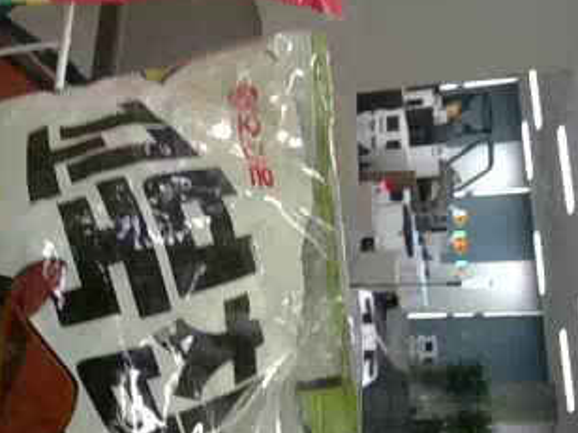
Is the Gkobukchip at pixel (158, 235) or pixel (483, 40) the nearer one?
Gkobukchip at pixel (158, 235)
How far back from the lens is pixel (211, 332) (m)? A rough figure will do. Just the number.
0.19
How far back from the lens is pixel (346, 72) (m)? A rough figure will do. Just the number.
2.22
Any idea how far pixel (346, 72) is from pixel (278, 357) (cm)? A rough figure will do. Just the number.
208
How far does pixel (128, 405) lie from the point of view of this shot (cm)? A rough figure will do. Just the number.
18
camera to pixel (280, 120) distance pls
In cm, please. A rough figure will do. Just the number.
23
